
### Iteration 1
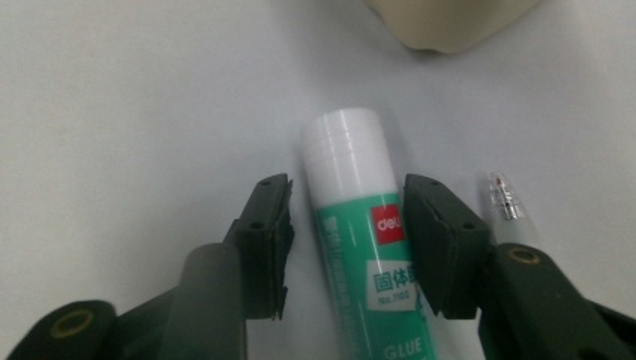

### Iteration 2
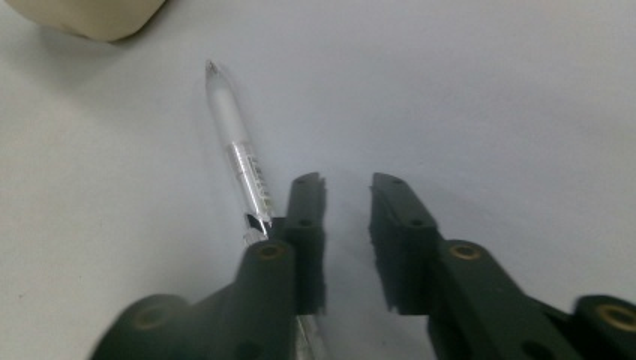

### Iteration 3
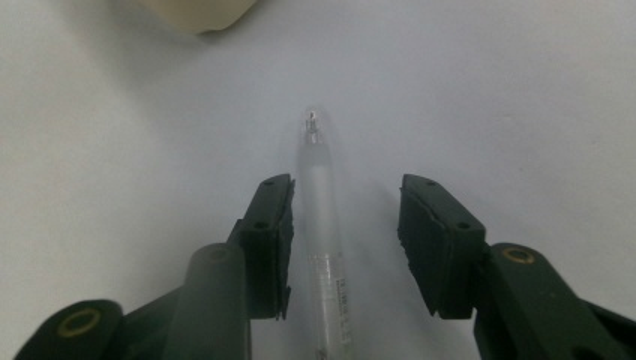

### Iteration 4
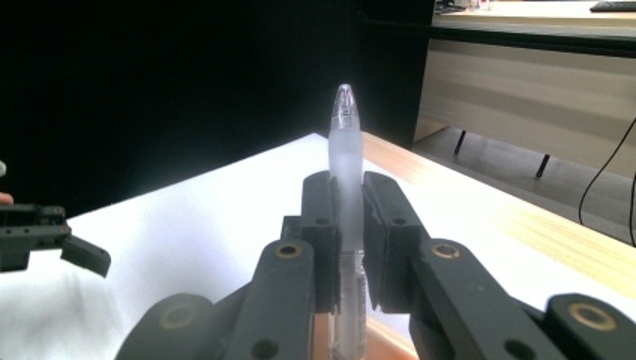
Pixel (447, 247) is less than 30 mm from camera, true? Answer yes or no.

no

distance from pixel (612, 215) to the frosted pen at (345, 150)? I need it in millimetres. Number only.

1676

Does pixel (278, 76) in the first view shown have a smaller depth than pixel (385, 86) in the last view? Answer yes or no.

yes

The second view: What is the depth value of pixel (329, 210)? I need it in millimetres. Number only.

126

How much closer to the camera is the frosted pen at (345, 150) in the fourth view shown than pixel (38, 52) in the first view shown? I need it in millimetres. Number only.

34

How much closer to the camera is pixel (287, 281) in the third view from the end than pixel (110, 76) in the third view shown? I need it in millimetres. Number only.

75

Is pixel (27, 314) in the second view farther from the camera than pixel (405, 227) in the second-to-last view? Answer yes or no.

yes

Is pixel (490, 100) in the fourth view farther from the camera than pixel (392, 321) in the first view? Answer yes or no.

yes

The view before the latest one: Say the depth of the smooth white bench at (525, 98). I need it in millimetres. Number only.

125

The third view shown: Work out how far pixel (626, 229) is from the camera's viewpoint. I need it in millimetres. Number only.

114

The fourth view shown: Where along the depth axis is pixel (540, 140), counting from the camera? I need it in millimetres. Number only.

1286

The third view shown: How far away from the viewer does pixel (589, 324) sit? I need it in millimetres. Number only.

49

